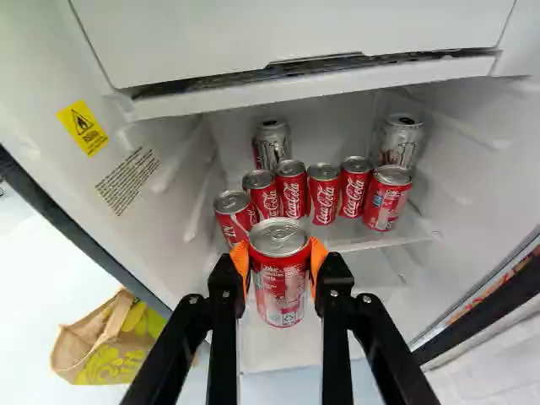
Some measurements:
> When you look at this photo, can you tell me which of the two, the silver can seen at (272, 145) or the red drink can seen at (280, 291), is positioned farther away from the camera that took it? Return JSON.
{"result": "silver can"}
> When you look at this photo, can you tell me which of the two, the fridge shelf seen at (380, 240) or the surface at (433, 63), is positioned farther away from the camera that took it? Return JSON.
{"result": "fridge shelf seen at (380, 240)"}
> When you look at this photo, can you tell me which of the two, the surface at (472, 338) or the surface at (272, 245), is positioned farther away from the camera that took it? Return JSON.
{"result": "surface at (472, 338)"}
